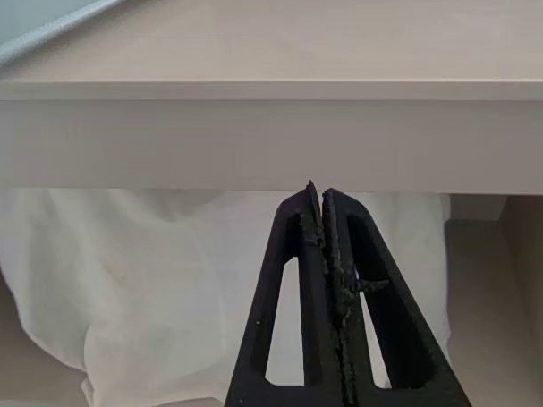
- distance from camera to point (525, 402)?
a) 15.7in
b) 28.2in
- b) 28.2in
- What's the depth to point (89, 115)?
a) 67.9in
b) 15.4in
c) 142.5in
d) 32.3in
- b) 15.4in
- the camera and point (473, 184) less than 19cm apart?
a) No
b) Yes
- a) No
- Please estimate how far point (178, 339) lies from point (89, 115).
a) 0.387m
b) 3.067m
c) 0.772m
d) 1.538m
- a) 0.387m
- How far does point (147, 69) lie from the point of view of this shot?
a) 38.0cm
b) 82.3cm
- a) 38.0cm
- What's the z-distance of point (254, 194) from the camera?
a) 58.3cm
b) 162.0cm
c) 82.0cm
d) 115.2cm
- a) 58.3cm
